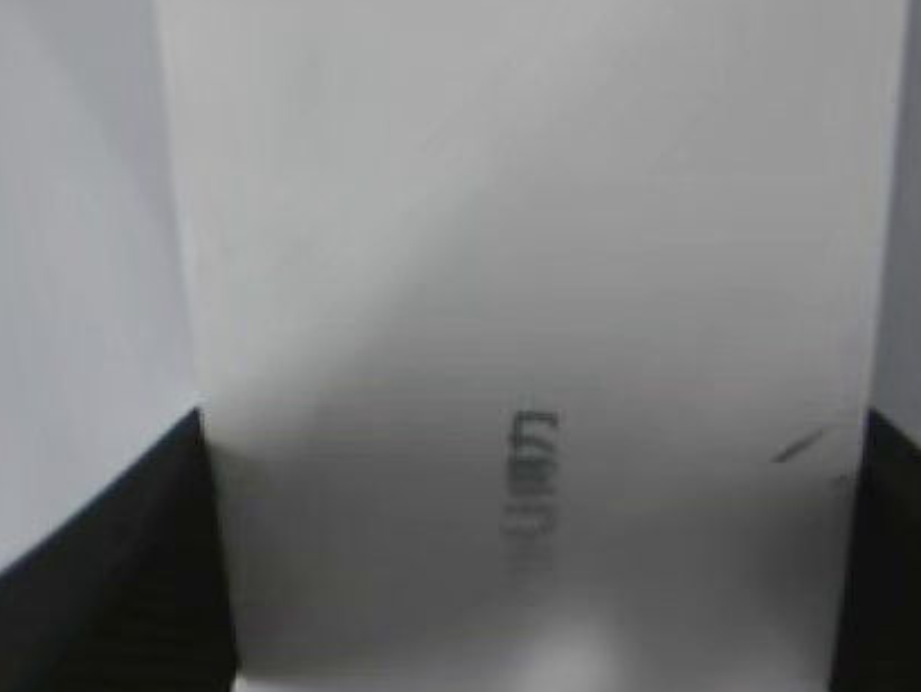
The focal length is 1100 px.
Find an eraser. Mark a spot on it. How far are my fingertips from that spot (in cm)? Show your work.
Where the fingertips would meet: at (529, 473), depth ≈ 12.1 cm
Eraser: at (535, 194), depth ≈ 9.2 cm
Forward = object depth − fingertip depth = 9.2 − 12.1 = -2.9 cm
Right of the fingertips ≈ 0.1 cm
Down from the fingertips ≈ -2.9 cm
Straight-line distance = √(forward² + right² + down²) = √((-2.9)² + 0.1² + (-2.9)²) = 4.1 cm
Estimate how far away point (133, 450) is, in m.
0.15
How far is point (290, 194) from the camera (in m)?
0.09
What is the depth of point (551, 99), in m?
0.09
